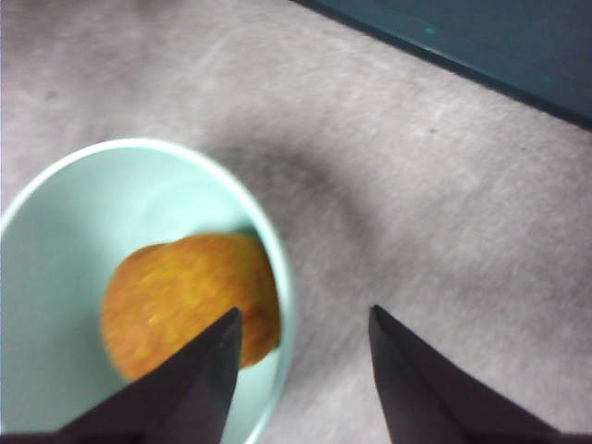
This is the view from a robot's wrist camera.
The camera's distance to pixel (529, 134) comes out to 16.2 centimetres.
The depth of pixel (486, 265) is 16.1 centimetres.
The range from the camera to pixel (384, 328) is 10.4 centimetres.
From the look of it, pixel (107, 98) is 21.4 centimetres from the camera.
Comparing how far pixel (195, 46) and pixel (122, 341) are from the camera, the nearer is pixel (122, 341).
Pixel (497, 85) sits 16.4 centimetres from the camera.
